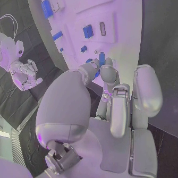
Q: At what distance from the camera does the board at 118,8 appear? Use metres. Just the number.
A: 0.088
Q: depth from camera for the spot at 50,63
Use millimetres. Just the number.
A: 1245
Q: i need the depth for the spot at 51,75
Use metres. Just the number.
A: 1.349
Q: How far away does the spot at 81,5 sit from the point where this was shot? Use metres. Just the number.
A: 0.123
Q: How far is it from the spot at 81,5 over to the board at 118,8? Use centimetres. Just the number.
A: 9.3
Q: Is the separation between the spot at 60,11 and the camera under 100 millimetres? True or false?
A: false
